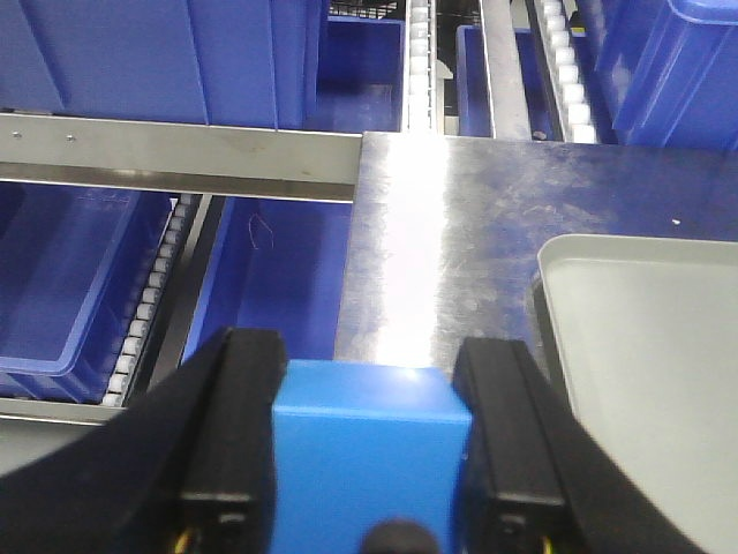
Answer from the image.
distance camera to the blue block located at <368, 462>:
0.09m
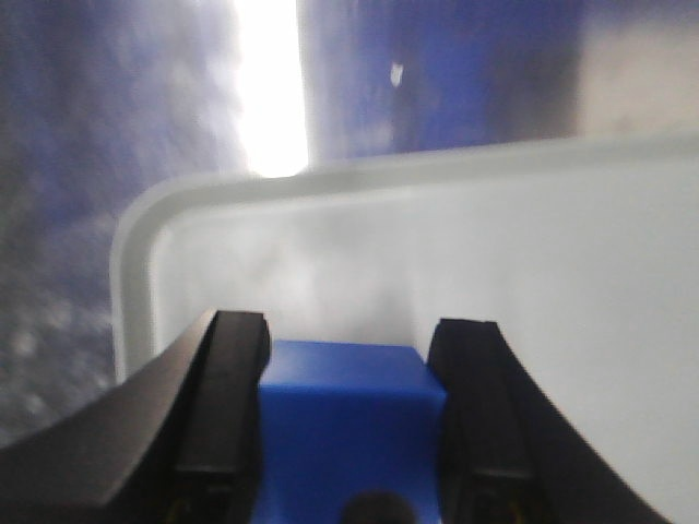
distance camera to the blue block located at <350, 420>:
0.09m
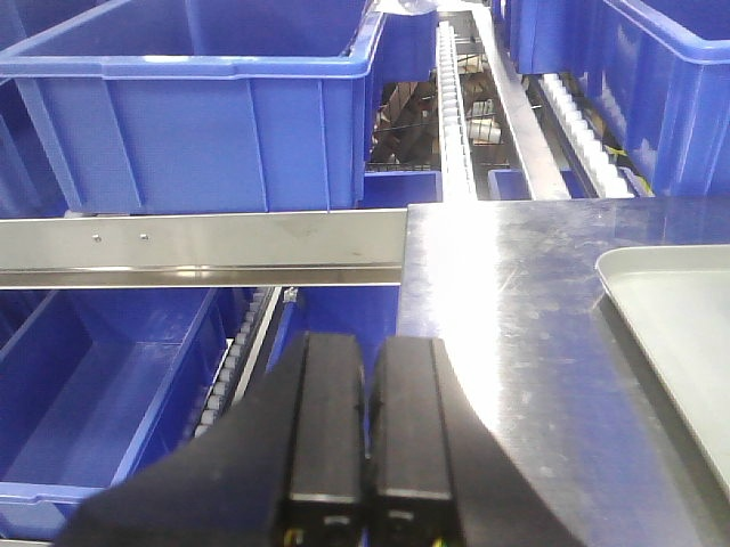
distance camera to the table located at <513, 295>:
0.40m
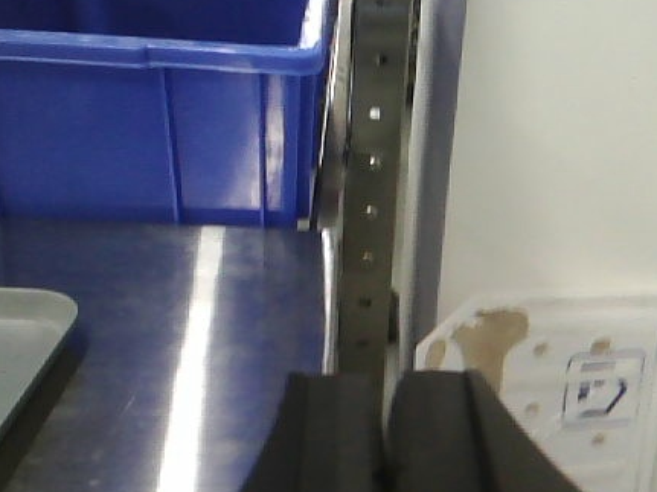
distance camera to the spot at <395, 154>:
0.71m
